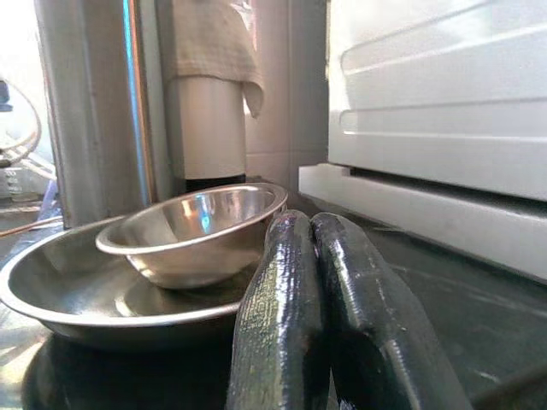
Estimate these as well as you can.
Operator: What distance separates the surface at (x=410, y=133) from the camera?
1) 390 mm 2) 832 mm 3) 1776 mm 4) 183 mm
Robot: 1
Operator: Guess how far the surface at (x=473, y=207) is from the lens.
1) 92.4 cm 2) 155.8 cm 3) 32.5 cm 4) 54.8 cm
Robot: 3
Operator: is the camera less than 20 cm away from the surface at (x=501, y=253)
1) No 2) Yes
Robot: 1
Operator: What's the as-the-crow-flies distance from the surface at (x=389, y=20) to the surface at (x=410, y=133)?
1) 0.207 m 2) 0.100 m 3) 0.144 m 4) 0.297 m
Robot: 3
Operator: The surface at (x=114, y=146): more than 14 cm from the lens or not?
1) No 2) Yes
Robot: 2
